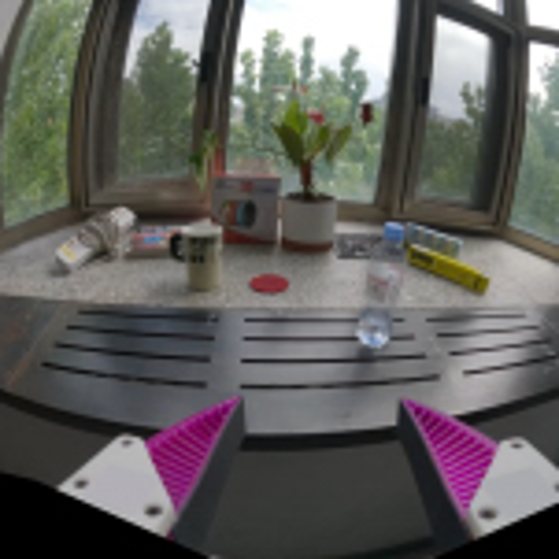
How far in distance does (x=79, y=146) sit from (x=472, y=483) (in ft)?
4.771

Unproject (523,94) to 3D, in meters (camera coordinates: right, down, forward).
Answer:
(1.092, -0.879, 0.979)

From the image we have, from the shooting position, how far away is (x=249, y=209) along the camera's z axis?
3.141 feet

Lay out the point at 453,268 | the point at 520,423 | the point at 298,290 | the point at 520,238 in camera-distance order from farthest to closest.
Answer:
the point at 520,238, the point at 453,268, the point at 298,290, the point at 520,423

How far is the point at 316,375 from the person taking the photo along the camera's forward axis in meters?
0.478

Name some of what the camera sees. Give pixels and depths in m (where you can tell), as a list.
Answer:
- windowsill [131, 305]: 0.633 m
- potted plant [309, 201]: 0.957 m
- red coaster [272, 286]: 0.733 m
- clear glass [379, 320]

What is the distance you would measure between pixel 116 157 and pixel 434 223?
4.630 ft

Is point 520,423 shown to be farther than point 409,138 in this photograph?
No

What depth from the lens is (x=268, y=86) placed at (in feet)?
3.612

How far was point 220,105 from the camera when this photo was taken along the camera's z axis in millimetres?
1102

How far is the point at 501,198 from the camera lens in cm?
122.2

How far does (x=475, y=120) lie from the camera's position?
1128 millimetres

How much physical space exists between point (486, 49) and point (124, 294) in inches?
67.29

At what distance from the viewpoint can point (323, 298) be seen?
27.59 inches

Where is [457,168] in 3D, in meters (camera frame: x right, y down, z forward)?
(0.778, -0.504, 1.229)

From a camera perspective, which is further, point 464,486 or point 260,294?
point 260,294

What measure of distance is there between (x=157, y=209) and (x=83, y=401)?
0.943 metres

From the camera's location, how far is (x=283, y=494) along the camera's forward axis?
0.373m
